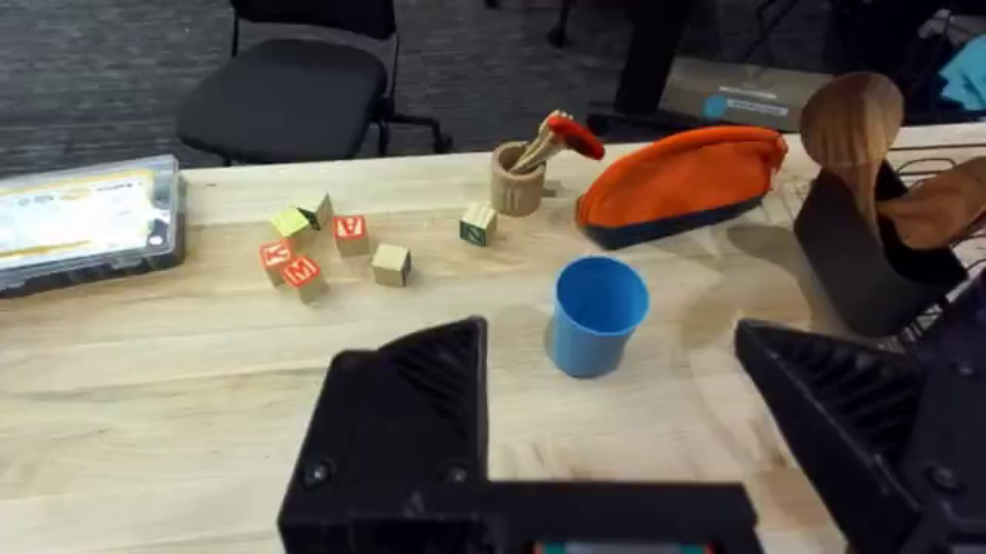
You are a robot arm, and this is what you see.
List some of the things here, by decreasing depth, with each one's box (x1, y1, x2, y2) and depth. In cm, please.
- cardboard box: [661, 57, 832, 132]; 194.4 cm
- black office chair: [177, 0, 451, 165]; 135.0 cm
- black wire rack: [880, 143, 986, 352]; 67.9 cm
- small wooden cup: [490, 142, 545, 217]; 60.2 cm
- wooden alphabet block: [300, 194, 334, 231]; 59.9 cm
- orange zipper pouch: [576, 126, 787, 249]; 58.8 cm
- wooden alphabet block: [459, 203, 496, 246]; 58.1 cm
- wooden alphabet block: [271, 208, 314, 251]; 57.3 cm
- wooden alphabet block: [333, 215, 371, 257]; 57.0 cm
- clear plastic case: [0, 155, 185, 297]; 55.7 cm
- wooden alphabet block: [260, 240, 294, 286]; 55.1 cm
- wooden alphabet block: [371, 245, 411, 286]; 54.9 cm
- wooden alphabet block: [282, 255, 328, 303]; 53.9 cm
- blue plastic cup: [550, 255, 649, 379]; 50.7 cm
- black utensil holder: [793, 162, 968, 337]; 47.3 cm
- wooden spoon: [800, 72, 904, 240]; 45.0 cm
- wooden spoon: [877, 157, 986, 249]; 39.1 cm

